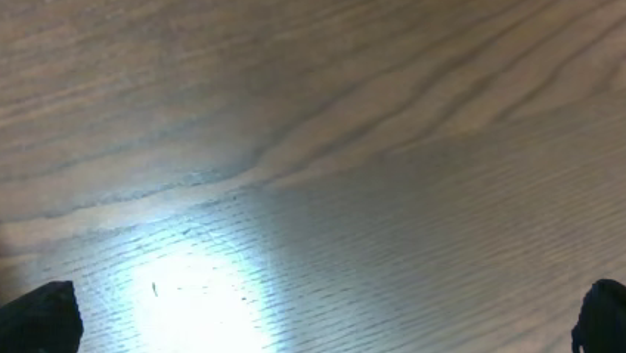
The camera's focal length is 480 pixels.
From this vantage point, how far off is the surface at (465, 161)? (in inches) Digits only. 11.7
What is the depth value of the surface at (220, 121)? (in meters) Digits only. 0.271
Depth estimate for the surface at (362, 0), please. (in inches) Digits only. 10.3
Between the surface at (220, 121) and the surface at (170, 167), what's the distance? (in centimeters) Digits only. 4.0
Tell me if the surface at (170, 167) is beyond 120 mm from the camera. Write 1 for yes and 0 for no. 1
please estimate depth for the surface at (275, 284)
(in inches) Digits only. 12.0
